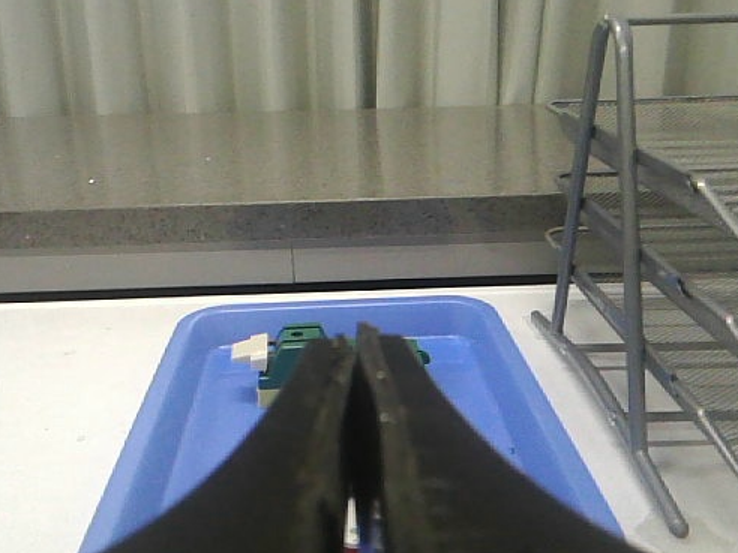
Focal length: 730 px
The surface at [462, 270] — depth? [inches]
29.7 inches
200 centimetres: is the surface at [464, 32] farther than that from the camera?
no
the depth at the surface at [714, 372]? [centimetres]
55.9 centimetres
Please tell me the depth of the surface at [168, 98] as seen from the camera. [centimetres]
125.3 centimetres
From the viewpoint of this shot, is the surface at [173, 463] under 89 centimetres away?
yes
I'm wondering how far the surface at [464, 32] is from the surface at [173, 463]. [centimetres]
93.7 centimetres
